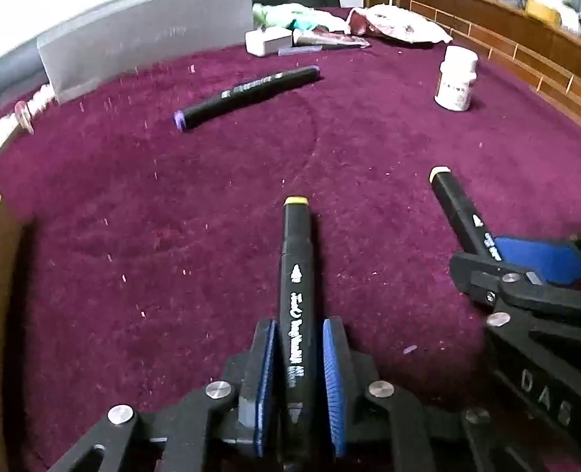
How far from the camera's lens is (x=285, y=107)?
0.811ft

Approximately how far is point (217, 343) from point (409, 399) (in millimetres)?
81

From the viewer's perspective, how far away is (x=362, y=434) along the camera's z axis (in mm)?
63

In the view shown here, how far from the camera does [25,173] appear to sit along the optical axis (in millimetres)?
223

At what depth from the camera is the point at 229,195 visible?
0.181 m

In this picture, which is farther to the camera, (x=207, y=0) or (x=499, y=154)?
(x=207, y=0)

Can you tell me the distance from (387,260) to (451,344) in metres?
0.050

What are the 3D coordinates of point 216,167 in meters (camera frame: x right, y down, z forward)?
(-0.048, -0.044, 0.199)

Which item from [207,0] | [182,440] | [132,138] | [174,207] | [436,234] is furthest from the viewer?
[207,0]

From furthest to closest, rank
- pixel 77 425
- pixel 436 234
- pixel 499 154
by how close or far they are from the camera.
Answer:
1. pixel 499 154
2. pixel 436 234
3. pixel 77 425

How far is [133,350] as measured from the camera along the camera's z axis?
0.121 meters

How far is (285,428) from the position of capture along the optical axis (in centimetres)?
8.6

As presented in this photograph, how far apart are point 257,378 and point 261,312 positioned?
53 mm

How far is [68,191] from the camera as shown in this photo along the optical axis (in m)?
0.196

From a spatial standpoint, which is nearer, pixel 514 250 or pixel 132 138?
pixel 514 250

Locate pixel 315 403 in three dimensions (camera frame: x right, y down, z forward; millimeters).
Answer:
(8, 54, 93)

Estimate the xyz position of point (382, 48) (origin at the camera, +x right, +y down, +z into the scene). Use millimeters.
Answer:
(119, -246, 357)

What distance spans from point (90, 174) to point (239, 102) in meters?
0.131

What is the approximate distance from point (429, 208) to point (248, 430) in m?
0.149

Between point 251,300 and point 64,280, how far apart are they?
0.359 ft

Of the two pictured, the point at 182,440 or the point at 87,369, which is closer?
the point at 182,440

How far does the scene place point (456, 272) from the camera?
13.3 centimetres

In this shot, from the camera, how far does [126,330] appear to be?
127mm
